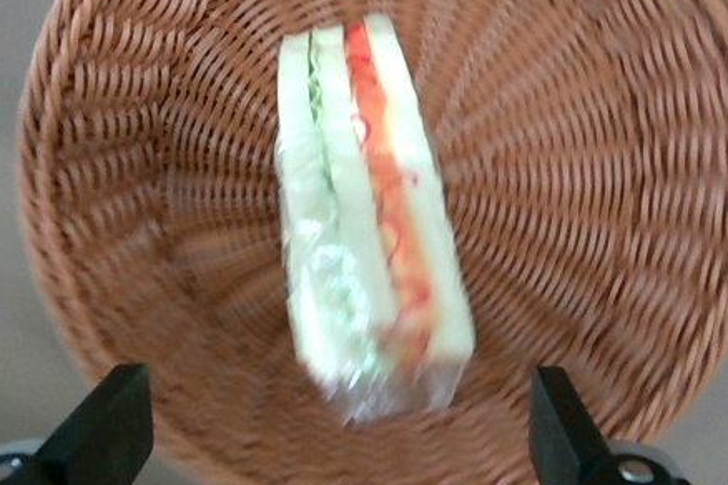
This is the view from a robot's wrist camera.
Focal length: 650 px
**Report the distance the basket at <605, 127> lies ahead of the fingertips along the gripper's heading. Answer in mm.**
132 millimetres

**Relative to the gripper's current aim, how far over and up or down is the basket at <605, 127>? Answer in mm.**
right by 107 millimetres, up by 50 millimetres

**Left/right offset of the sandwich at <364, 220> with respect to the end effector? Answer in mm.**
right by 2 millimetres

**Would you say the end effector should go up or down, in its camera view, to point directly at the sandwich at <364, 220>?**
up

**Robot self-check: advance 40 millimetres in gripper direction; still short of the sandwich at <364, 220>? Return a boolean.**
true

